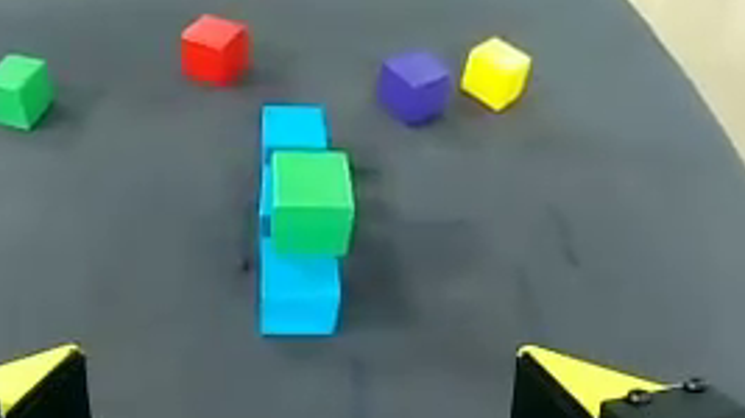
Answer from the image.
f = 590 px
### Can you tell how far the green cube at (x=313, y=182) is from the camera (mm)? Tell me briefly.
About 222 mm from the camera.

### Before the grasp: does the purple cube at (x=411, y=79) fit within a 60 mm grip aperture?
Yes

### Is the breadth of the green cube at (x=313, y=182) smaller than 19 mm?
No

